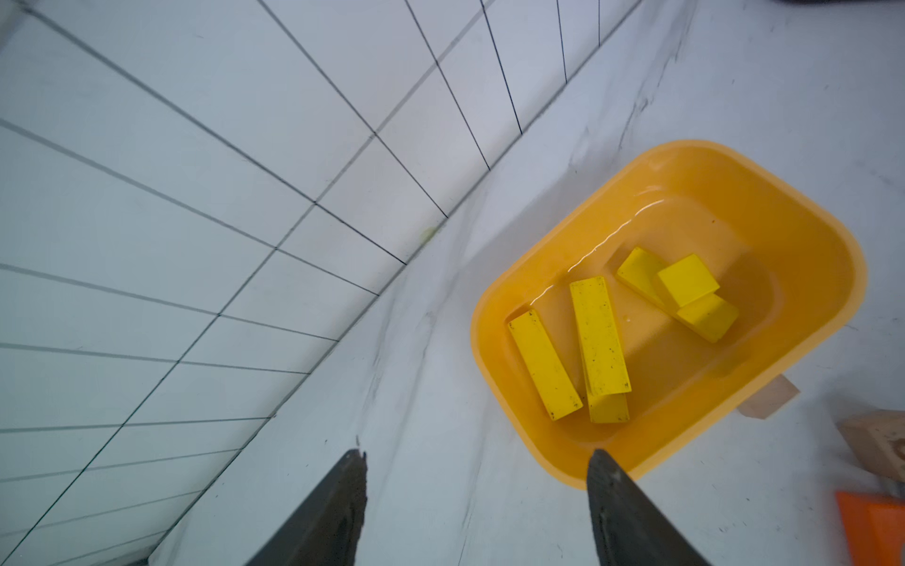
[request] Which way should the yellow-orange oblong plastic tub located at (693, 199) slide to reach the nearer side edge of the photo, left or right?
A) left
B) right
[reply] B)
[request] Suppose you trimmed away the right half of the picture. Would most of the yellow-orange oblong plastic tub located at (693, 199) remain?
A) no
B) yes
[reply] A)
